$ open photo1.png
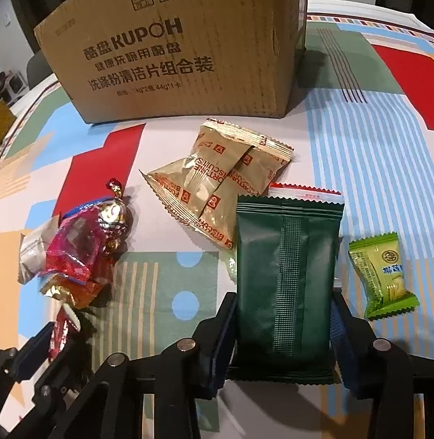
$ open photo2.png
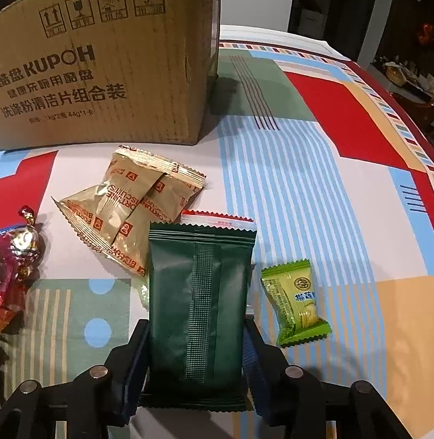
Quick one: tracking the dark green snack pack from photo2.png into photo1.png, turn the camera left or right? right
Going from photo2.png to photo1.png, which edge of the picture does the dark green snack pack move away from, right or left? left
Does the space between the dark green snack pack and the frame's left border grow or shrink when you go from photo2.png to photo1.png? grow
